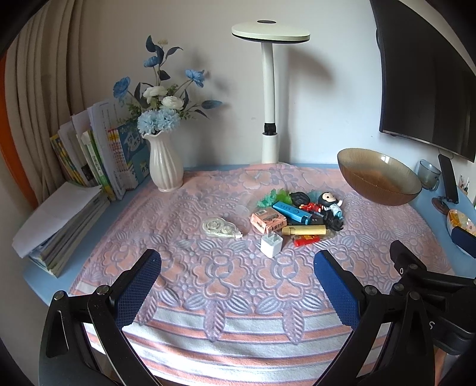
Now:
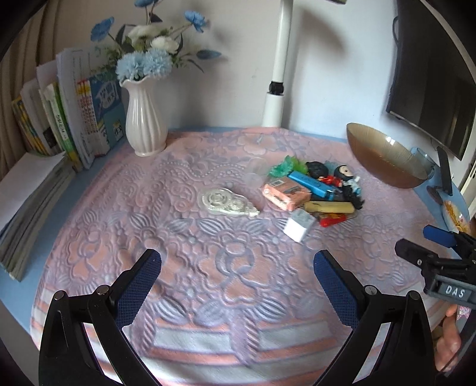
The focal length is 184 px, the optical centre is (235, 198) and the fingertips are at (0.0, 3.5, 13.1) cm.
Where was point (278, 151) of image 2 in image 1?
[271, 185]
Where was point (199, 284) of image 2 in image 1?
[191, 282]
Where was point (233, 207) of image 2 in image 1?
[223, 231]
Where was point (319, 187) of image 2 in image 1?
[298, 213]
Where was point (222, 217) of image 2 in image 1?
[216, 238]
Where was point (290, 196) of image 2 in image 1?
[266, 222]
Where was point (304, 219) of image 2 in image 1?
[273, 240]
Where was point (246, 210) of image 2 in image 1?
[233, 233]
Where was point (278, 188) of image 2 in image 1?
[260, 216]
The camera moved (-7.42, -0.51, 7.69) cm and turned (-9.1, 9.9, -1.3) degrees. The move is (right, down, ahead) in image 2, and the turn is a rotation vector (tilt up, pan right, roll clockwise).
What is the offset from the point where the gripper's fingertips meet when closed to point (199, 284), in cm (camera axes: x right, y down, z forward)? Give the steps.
Same point in image 1: (191, 282)
Lens distortion: too large to triangulate
Depth ~ 17.1 cm
Right of the camera ~ -3.8 cm
Down from the camera ~ 8.8 cm
Offset = (right, down, depth) - fingertips = (-3.8, 8.8, 17.1) - (0.0, 3.5, 13.1) = (-3.8, 5.3, 4.0) cm
Between the fingers? no
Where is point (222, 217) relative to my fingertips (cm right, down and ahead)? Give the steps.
Same point in image 1: (216, 238)
Lens distortion: small
With the camera's turn undone = (216, 238) rotated by (9.1, -9.9, 1.3) degrees = (183, 208)
Shift in x = 183 - 222 = -39 px
Pixels from centre = 183 - 235 = -52 px
Depth = (focal length * move right - pixels from centre * move ahead) / shift = (184 * (-7.42) - (-52) * 7.69) / (-39) = (-1365.28 - (-399.88)) / (-39) = -965.4 / (-39) = 24.8 cm
Right of the camera = (x - centre x) * depth / focal length = (222 - 235) * 24.8 / 184 = -1.8 cm
Down from the camera = (y - centre y) * depth / focal length = (217 - 198) * 24.8 / 184 = 2.6 cm
Offset = (right, down, depth) - fingertips = (-1.8, 2.6, 24.8) - (0.0, 3.5, 13.1) = (-1.8, -0.9, 11.7) cm
Between the fingers? no
